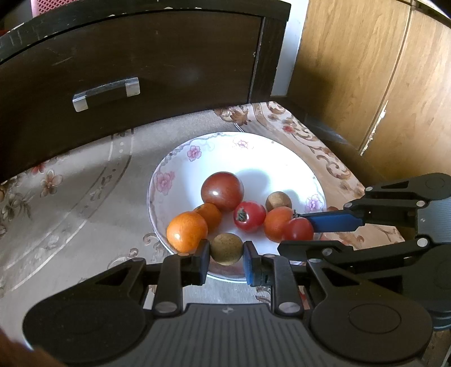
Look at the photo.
> Would the centre of the photo get closer to the metal drawer handle at [118, 89] if the metal drawer handle at [118, 89] were nudged slightly leftward?
No
> To grab the metal drawer handle at [118, 89], should the gripper move toward the left or right side of the image?
Left
